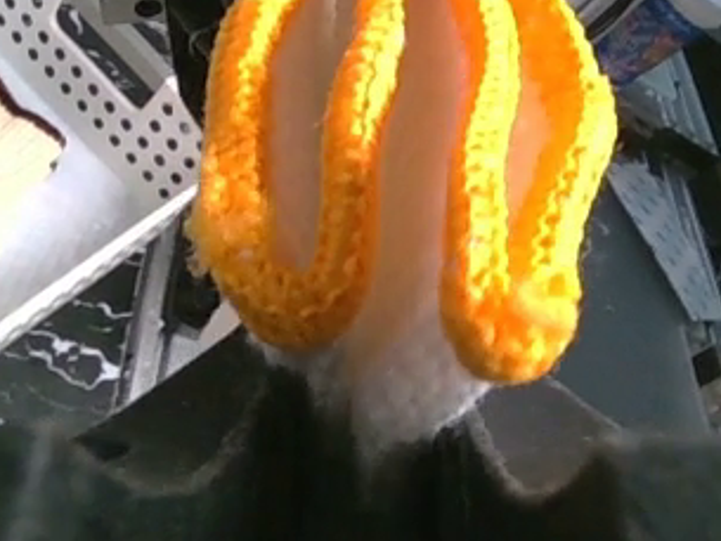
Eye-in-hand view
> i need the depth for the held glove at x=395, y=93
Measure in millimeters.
approx. 82 millimeters
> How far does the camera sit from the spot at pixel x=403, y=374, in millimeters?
approx. 80 millimeters
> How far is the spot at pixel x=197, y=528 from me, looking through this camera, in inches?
approx. 1.9 inches
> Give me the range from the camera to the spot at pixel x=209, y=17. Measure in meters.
approx. 0.166 meters
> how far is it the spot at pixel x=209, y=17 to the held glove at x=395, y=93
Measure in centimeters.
approx. 9.4 centimeters
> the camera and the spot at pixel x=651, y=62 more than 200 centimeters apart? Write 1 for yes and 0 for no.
0
